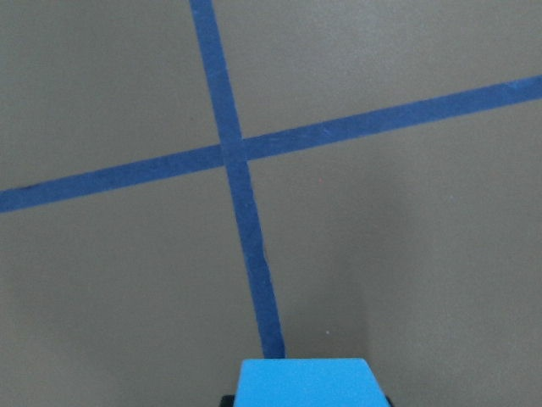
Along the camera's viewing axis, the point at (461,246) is 6.6 in out.
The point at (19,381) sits 6.9 in from the camera.
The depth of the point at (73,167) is 6.9 in.
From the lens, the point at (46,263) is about 6.9 in away.
